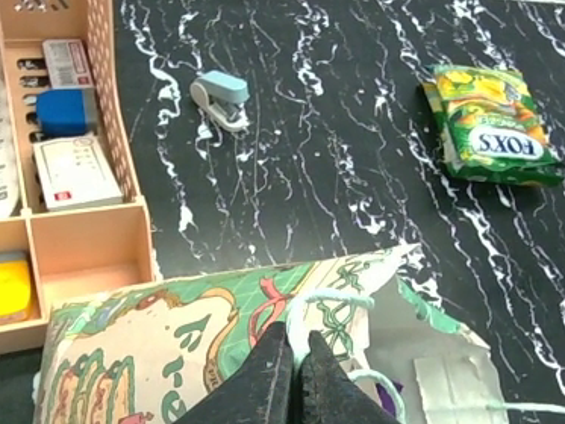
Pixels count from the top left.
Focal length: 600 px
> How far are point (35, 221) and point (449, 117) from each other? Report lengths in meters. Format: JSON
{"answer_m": 0.453}
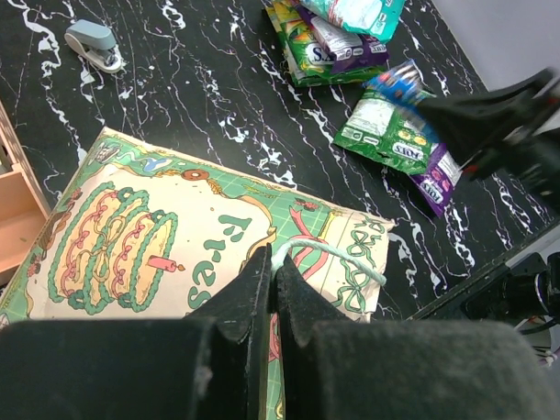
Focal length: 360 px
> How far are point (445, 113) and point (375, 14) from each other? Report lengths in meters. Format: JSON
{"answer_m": 0.215}
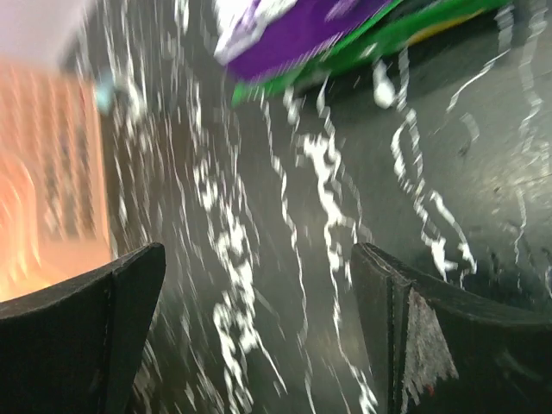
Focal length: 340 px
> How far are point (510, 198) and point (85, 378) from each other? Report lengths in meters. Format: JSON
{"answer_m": 0.174}
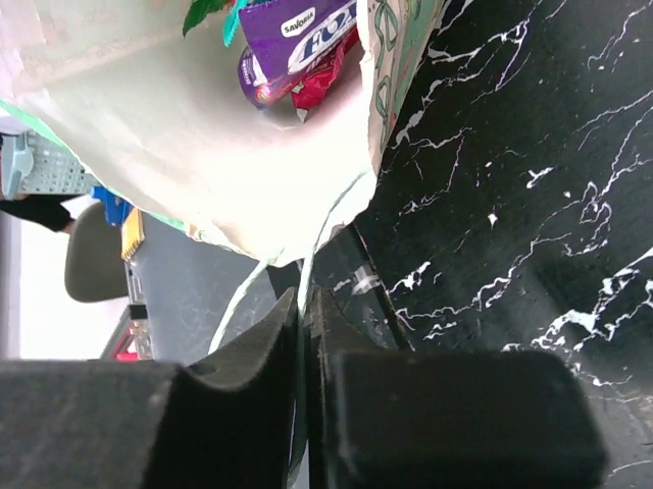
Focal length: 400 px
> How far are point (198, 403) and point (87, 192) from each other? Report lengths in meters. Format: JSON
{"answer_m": 0.987}
